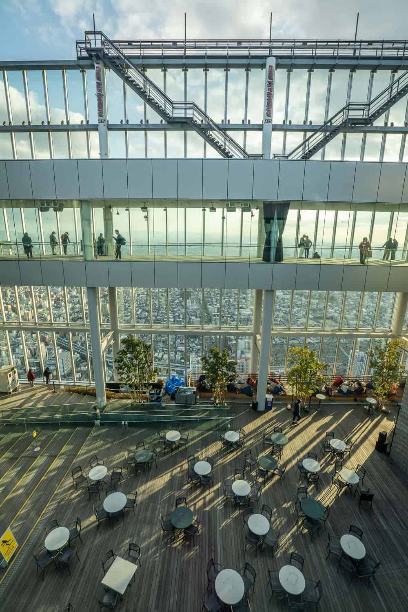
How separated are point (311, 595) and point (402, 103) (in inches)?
850

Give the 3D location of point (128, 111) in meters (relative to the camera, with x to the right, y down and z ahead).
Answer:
(-4.22, -10.87, 16.14)

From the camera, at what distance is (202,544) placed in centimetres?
852

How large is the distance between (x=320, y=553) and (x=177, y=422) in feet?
22.8

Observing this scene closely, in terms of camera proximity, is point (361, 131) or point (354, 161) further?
point (361, 131)

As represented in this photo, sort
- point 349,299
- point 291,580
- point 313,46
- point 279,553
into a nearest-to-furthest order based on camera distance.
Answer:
point 291,580, point 279,553, point 313,46, point 349,299

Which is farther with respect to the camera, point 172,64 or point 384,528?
point 172,64

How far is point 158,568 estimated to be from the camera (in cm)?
788

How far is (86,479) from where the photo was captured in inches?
421

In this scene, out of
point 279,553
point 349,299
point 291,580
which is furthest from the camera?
point 349,299

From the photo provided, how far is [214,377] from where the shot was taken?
1512 cm

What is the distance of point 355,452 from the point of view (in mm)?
12570

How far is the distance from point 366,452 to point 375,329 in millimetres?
9078

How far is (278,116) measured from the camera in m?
15.9

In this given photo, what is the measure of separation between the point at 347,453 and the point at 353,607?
609cm

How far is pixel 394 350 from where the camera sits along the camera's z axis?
14.6m

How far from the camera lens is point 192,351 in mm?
19766

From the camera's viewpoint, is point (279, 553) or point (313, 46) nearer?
point (279, 553)

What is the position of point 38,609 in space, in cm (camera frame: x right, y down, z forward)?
(-401, 735, 698)

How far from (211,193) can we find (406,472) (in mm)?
13861

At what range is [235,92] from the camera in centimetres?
1578

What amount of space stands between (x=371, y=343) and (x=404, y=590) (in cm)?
1401

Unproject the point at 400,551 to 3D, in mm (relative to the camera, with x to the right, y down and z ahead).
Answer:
(5786, 7230, 8500)
